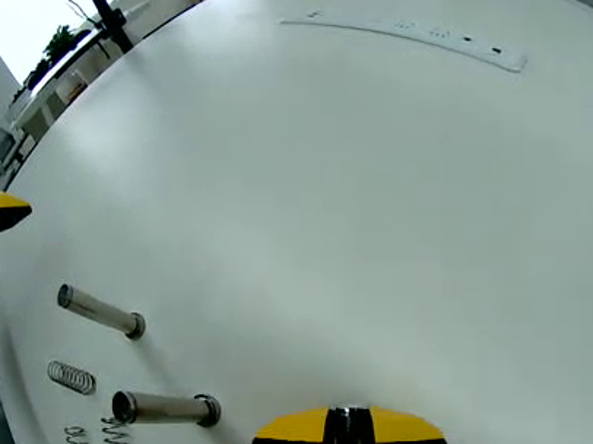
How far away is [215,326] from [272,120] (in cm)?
15.1

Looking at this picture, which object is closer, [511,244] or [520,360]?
[520,360]

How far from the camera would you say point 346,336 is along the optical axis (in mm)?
129

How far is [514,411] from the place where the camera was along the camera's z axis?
8.8cm

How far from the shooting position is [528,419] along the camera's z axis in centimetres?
8.4

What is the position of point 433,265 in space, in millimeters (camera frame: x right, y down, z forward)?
(65, 20, 135)

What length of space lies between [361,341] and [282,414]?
0.050 meters

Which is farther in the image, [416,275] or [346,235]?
[346,235]

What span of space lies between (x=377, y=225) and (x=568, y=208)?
0.387 feet

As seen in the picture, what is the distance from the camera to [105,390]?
148 mm

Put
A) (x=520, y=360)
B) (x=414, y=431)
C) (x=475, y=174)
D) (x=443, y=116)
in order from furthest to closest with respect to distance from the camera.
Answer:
(x=443, y=116), (x=475, y=174), (x=520, y=360), (x=414, y=431)

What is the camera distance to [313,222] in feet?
0.545

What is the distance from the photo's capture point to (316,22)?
0.324 meters

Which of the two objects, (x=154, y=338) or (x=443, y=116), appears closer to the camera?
(x=154, y=338)

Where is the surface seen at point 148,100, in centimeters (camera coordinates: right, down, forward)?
(-18.7, -15.4, 33.1)

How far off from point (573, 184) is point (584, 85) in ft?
0.533

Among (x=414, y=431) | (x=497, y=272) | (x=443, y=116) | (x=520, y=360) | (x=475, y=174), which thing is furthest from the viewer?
(x=443, y=116)

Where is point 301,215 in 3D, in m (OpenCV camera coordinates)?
(0.003, -0.004, 0.171)

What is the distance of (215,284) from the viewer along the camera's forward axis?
0.163 meters

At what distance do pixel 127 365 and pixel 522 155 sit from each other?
0.278 m

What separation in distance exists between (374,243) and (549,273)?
0.094 metres

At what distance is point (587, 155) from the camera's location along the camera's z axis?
14.1cm

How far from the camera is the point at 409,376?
11.2cm
